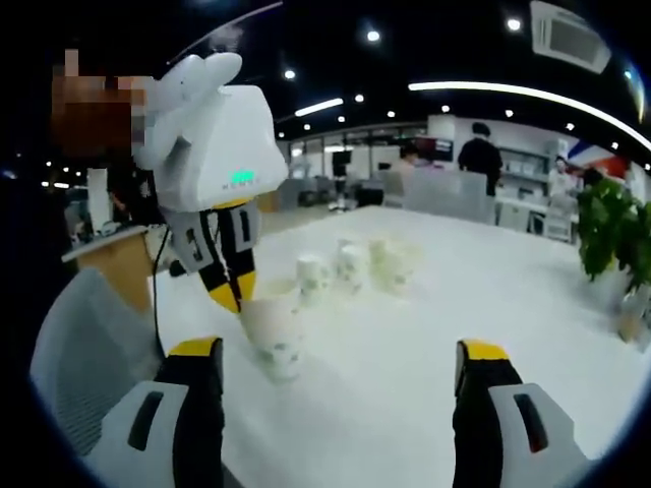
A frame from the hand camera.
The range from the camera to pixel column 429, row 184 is 106.6 centimeters.
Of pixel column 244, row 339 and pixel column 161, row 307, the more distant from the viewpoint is pixel column 161, row 307.
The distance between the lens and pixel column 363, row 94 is 363.9 centimeters.
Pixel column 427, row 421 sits 14.6 centimeters from the camera.
